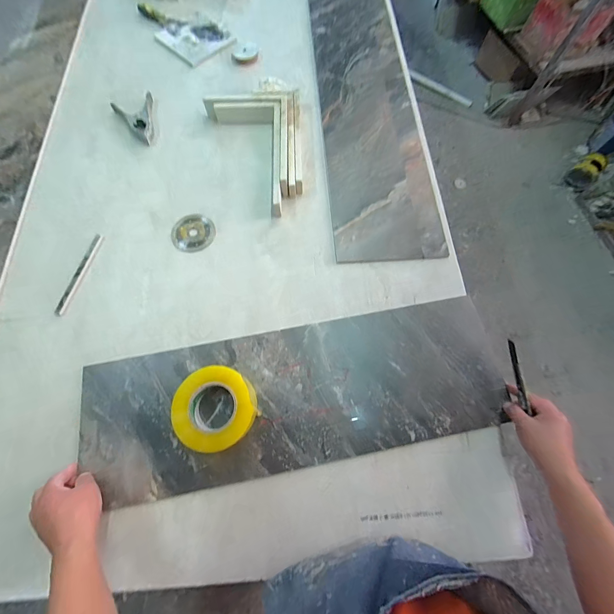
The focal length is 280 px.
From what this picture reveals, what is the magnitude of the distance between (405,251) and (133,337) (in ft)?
2.02

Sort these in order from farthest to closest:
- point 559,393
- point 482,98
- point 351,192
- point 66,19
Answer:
point 482,98, point 559,393, point 66,19, point 351,192

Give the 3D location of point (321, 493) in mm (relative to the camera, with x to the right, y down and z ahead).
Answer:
(26, 328, 502)

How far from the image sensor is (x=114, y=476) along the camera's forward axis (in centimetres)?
49.9

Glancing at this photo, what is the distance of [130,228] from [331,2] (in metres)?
0.98

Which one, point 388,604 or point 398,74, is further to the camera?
point 398,74

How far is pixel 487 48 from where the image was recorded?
6.324 feet

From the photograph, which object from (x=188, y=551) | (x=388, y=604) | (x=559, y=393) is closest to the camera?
(x=388, y=604)

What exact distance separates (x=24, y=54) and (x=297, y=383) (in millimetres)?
1218

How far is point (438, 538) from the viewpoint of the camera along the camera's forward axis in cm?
48.0

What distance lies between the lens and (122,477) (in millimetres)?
499

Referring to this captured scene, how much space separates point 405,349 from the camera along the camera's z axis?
57.6 cm

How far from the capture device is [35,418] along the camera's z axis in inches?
21.01

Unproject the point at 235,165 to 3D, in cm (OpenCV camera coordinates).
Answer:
(-18.1, -35.9, 72.3)

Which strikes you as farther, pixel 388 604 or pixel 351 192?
pixel 351 192

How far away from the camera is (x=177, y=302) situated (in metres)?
0.61

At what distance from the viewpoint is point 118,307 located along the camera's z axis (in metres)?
0.60

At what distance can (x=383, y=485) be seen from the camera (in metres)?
0.50

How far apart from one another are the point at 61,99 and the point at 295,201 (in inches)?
28.54

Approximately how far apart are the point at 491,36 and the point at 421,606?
9.526ft

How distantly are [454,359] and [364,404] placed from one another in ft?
0.66

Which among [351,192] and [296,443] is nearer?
[296,443]

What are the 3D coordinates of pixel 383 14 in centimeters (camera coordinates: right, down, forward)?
(24.7, -93.9, 91.2)
